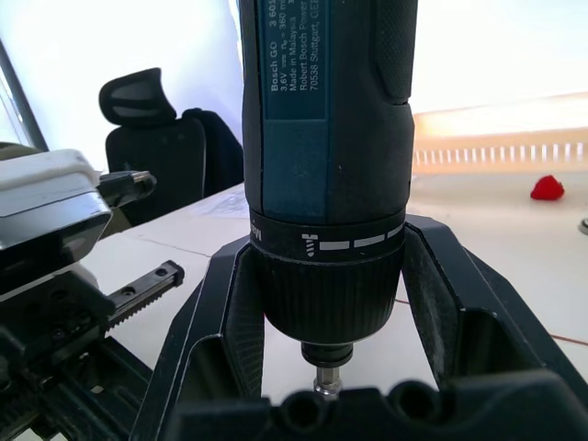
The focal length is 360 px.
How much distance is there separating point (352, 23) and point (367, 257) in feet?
0.146

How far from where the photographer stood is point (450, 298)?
0.205ft

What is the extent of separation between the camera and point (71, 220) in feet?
0.308

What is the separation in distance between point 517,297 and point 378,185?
3.2 cm

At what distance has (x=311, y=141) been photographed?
0.224ft

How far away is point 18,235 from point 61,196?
1.4 centimetres

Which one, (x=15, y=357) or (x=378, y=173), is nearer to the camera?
(x=378, y=173)

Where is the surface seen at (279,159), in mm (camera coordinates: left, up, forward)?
(3, 11, 72)

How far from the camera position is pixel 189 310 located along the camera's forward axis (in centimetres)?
6.8

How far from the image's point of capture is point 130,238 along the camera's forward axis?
578mm

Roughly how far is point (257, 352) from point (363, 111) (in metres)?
0.055

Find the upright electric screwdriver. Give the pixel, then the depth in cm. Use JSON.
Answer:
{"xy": [327, 137], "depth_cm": 6.7}

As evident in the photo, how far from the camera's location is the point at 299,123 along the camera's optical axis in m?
0.068

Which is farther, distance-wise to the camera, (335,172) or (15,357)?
(15,357)

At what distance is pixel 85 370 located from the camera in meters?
0.119

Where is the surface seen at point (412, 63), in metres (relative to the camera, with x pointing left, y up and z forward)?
(-0.023, 0.030, 0.070)

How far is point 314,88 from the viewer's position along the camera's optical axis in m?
0.065
